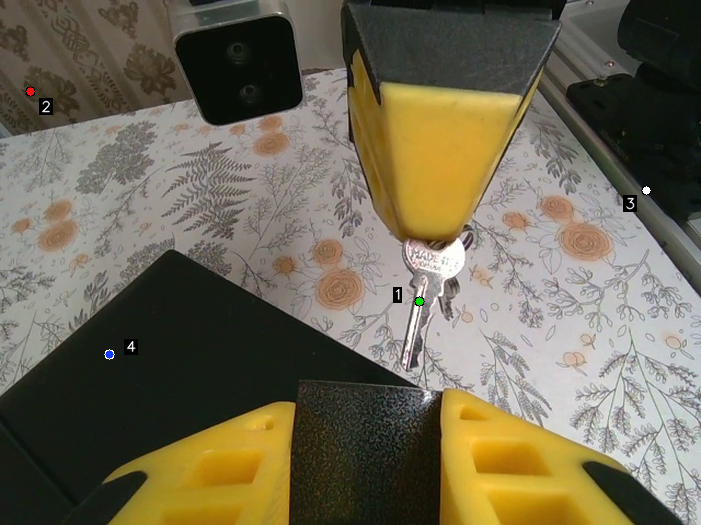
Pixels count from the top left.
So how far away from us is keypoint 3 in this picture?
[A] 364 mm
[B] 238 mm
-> A
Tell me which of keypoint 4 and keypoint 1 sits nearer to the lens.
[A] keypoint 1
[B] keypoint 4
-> A
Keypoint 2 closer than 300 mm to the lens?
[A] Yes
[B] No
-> B
